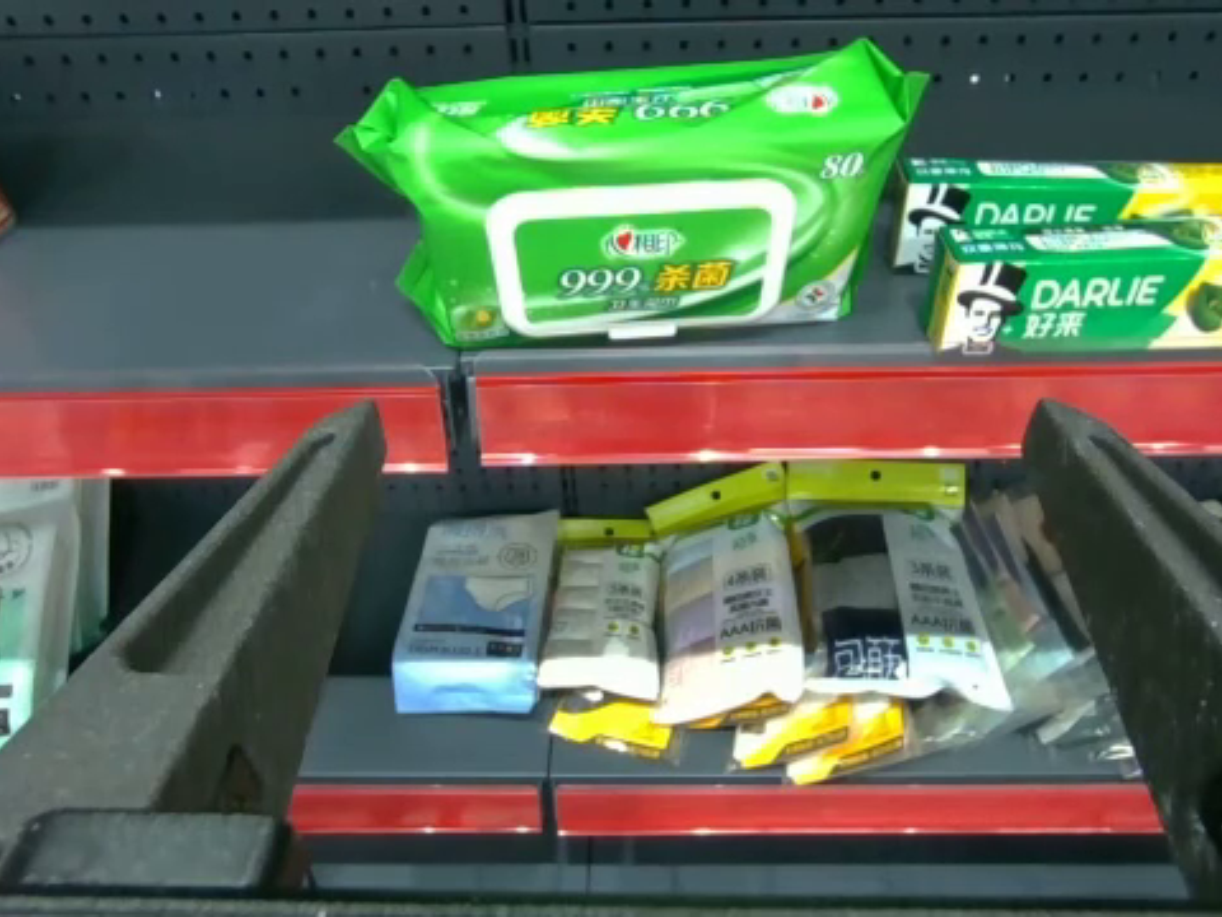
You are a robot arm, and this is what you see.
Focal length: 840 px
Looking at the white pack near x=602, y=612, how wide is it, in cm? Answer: about 9.0 cm
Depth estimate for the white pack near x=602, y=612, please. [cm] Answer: about 71.5 cm
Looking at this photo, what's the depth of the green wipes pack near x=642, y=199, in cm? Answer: about 29.3 cm
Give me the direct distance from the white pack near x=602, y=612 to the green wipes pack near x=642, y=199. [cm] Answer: about 47.9 cm
